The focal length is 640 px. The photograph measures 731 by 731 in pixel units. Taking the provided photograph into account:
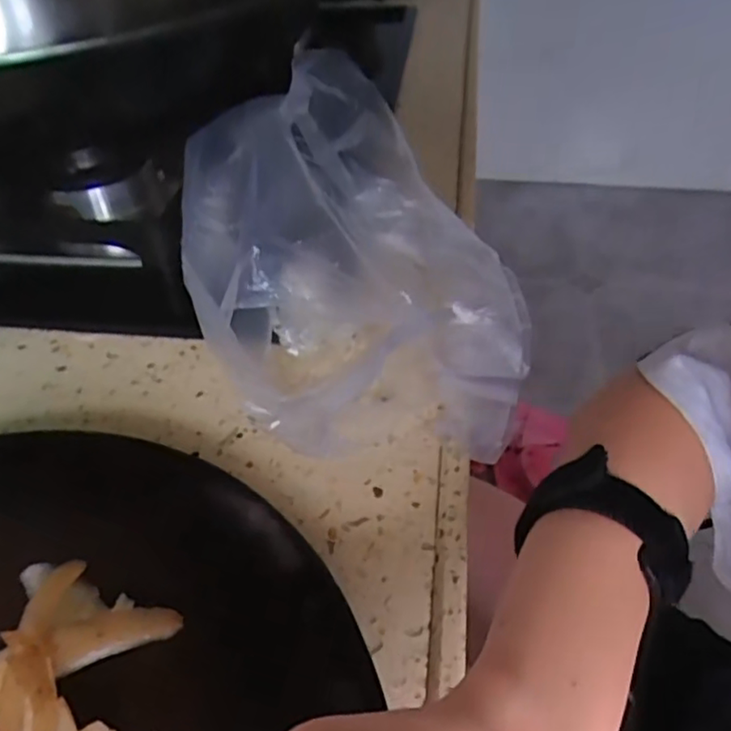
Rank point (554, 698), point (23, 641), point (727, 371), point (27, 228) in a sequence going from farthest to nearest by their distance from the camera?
point (27, 228)
point (727, 371)
point (23, 641)
point (554, 698)

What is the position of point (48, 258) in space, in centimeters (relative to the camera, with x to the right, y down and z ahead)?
(-24.2, -8.1, 48.7)

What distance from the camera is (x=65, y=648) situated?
8.87 inches

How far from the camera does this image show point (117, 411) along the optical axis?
38.6 cm

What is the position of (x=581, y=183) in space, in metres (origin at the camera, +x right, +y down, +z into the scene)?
(0.770, -0.649, 2.300)

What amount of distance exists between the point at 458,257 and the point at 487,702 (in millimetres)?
241

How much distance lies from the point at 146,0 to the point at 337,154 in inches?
6.84

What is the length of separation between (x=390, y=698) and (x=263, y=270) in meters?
0.185

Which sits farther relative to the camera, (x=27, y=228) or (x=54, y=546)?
(x=27, y=228)

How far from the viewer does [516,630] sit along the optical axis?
7.97 inches

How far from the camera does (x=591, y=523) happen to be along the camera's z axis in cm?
24.0

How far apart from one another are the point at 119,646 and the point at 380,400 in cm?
19.8

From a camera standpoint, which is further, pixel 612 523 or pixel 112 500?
pixel 112 500

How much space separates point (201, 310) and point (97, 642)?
15.6cm

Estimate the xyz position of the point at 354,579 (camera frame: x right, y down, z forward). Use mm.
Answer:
(-5, 100, 299)

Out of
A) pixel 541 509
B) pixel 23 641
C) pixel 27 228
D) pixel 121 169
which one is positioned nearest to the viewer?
pixel 23 641

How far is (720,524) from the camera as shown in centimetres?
30.9

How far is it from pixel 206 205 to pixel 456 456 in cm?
18.1

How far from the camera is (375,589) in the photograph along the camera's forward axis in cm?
29.5

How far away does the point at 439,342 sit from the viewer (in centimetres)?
35.9

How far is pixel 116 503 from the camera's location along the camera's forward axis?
28.5cm

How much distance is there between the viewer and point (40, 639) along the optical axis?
0.740ft

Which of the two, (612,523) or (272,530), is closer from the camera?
(612,523)
